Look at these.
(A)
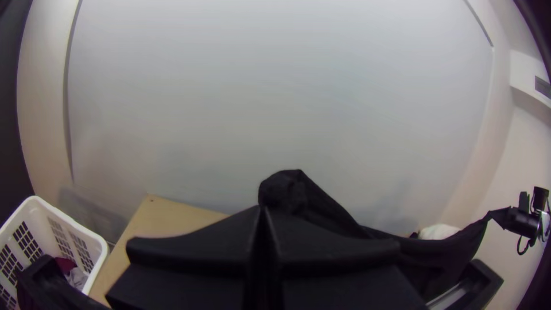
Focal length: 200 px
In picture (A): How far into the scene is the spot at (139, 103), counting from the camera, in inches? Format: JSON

{"answer_in": 17.8}

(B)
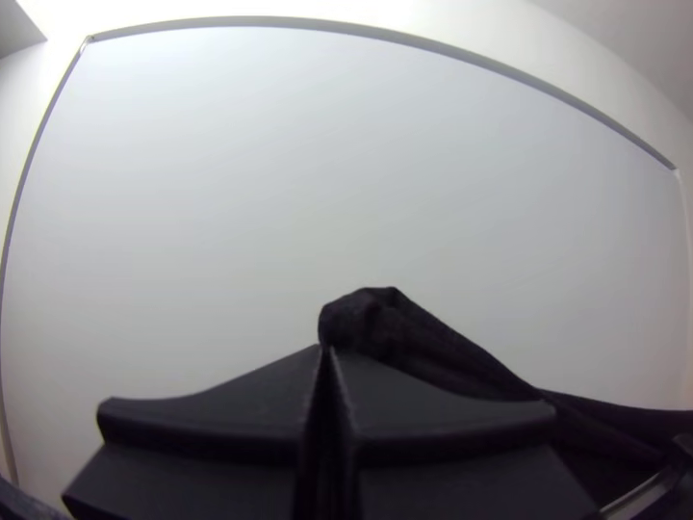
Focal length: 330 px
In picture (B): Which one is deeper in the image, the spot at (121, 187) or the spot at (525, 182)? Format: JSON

{"answer": "spot at (525, 182)"}

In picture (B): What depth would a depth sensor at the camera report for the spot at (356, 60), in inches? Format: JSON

{"answer_in": 22.1}

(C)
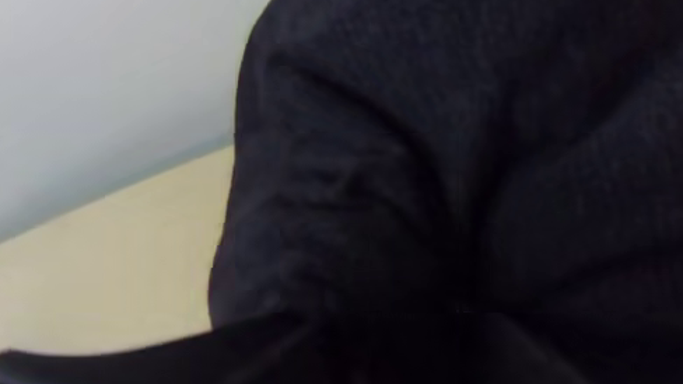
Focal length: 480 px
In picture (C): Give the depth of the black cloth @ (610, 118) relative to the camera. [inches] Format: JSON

{"answer_in": 3.8}

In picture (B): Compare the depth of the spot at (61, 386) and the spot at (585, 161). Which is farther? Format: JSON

{"answer": "spot at (585, 161)"}

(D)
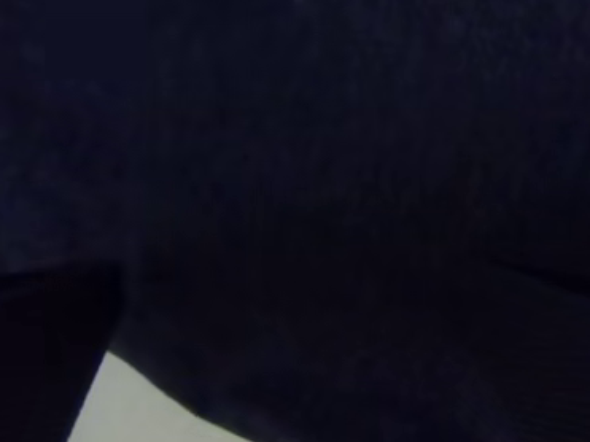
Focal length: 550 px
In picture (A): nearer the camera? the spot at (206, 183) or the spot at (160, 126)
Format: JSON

{"answer": "spot at (160, 126)"}

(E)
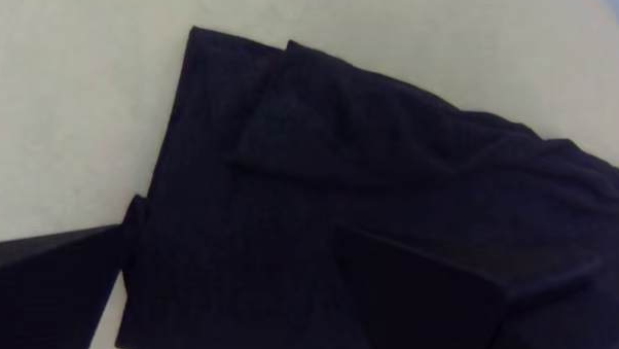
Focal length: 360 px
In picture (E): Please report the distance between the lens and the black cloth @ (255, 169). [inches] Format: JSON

{"answer_in": 5.6}

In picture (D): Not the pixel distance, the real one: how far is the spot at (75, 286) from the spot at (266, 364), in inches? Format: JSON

{"answer_in": 2.1}

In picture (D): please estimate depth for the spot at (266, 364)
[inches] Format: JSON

{"answer_in": 4.9}

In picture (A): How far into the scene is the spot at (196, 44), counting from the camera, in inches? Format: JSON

{"answer_in": 16.0}

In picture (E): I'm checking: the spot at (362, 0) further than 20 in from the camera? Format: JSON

{"answer": false}

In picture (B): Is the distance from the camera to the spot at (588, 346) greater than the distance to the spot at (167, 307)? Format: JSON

{"answer": true}

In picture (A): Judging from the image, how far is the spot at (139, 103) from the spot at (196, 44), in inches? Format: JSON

{"answer_in": 8.6}

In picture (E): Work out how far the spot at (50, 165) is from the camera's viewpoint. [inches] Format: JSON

{"answer_in": 5.1}

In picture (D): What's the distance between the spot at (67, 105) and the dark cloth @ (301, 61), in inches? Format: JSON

{"answer_in": 2.7}

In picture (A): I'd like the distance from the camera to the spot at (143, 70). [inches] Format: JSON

{"answer_in": 16.4}

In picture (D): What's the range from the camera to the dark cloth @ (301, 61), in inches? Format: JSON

{"answer_in": 4.4}

